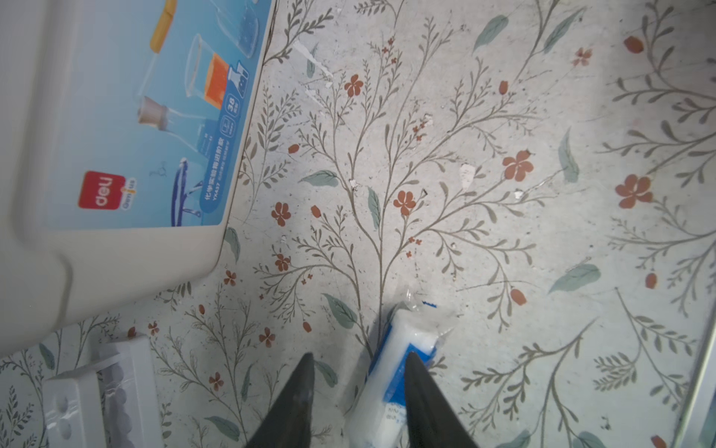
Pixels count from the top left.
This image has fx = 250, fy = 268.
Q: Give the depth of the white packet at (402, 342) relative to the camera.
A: 15.4 cm.
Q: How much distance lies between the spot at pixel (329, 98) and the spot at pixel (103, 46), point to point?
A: 12.2 cm.
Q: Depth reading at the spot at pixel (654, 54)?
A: 14.4 cm.
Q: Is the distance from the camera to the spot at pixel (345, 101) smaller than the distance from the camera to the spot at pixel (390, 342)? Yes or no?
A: No.
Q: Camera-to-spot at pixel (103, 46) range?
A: 9.7 cm.
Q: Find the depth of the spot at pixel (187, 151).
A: 14.5 cm.
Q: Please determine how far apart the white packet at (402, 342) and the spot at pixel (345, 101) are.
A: 16.0 cm.
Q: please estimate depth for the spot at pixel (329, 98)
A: 18.8 cm.
